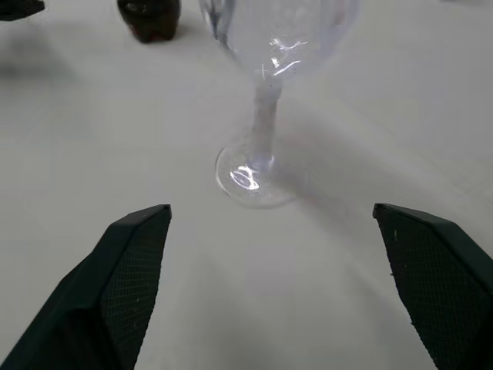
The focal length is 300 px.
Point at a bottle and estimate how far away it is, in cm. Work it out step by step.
Pixel: (151, 19)
Opposite edges: (125, 21), (178, 21)
Span in pixels = 178 - 125 = 53 px
Actual span ≈ 5.6 cm
Distance from the camera = focal length × actual span / span in pixels = 300 × 5.6 / 53 = 31.7 cm
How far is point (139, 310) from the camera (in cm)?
7.2
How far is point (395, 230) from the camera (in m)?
0.09
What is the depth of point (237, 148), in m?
0.25
